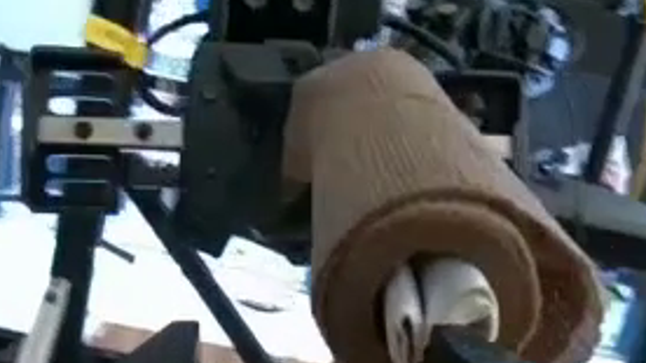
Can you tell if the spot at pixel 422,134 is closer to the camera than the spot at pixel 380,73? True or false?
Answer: True.
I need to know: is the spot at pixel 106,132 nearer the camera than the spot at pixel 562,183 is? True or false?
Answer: True.
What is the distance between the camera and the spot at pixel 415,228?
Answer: Approx. 12.1 centimeters.
